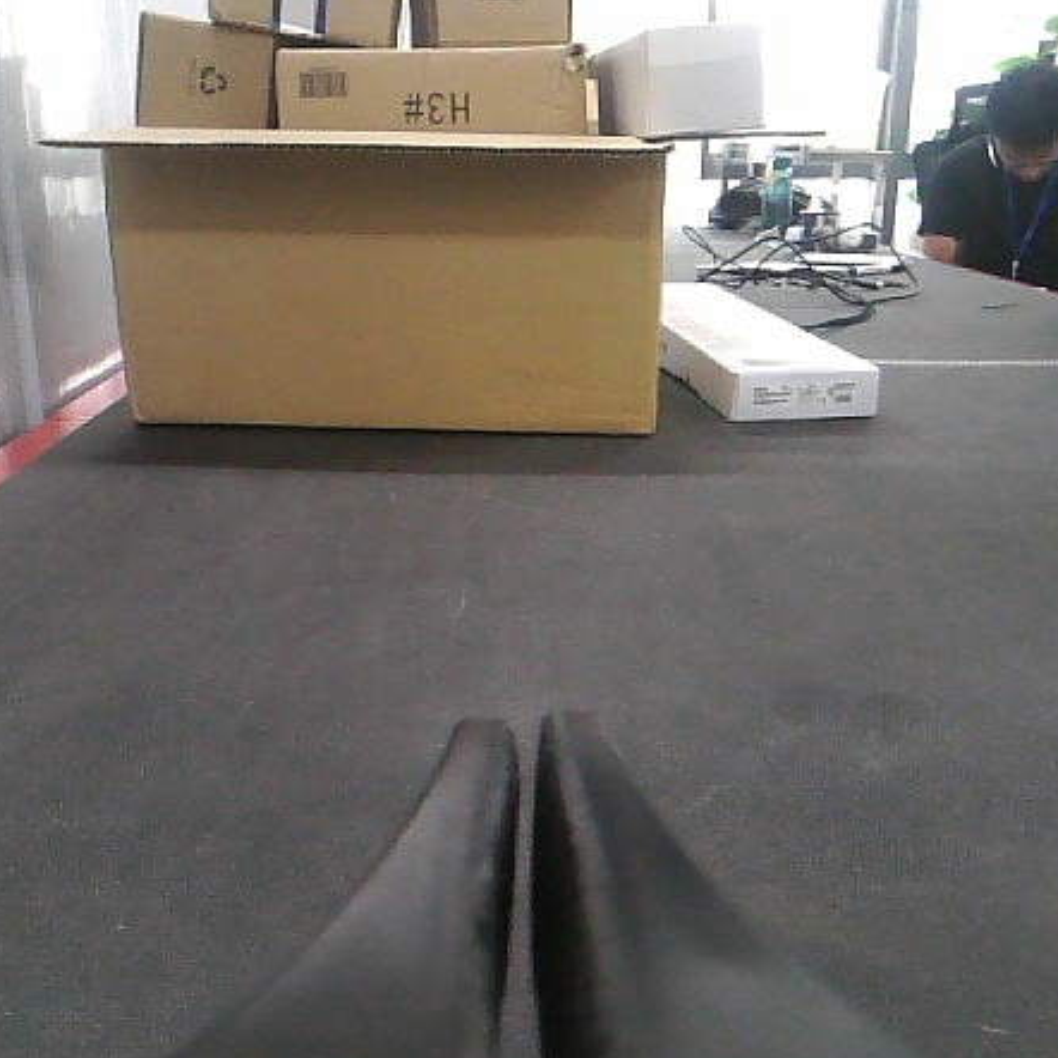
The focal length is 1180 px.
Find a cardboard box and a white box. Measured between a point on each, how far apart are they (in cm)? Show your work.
Cardboard box: pixel (312, 276), depth ≈ 95.3 cm
White box: pixel (673, 82), depth ≈ 84.7 cm
Gap in the image plane ≈ 30.2 cm
Depth gap = 95.3 - 84.7 = 10.6 cm
Distance = √(gap in the image plane² + depth gap²) = √(30.2² + 10.6²) = 32.0 cm
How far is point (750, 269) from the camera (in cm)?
208.1
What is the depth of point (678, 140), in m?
0.863
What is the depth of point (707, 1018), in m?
0.068
